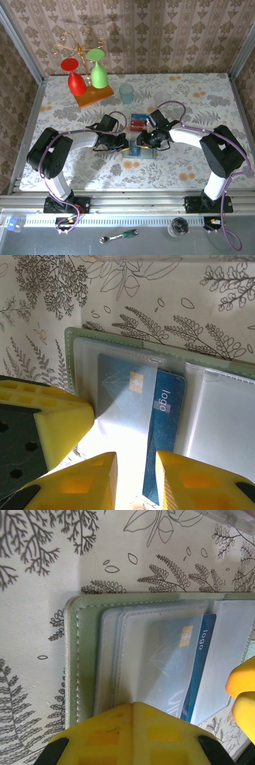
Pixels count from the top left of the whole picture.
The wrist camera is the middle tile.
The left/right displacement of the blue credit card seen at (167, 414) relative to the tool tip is 1.6 cm to the right.
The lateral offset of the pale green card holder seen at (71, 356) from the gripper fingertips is 4.2 cm to the left.
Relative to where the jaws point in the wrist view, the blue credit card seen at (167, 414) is 1.3 cm up.
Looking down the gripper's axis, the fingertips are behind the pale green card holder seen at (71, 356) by 6.3 cm.
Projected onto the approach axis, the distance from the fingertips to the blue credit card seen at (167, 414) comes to 1.8 cm.
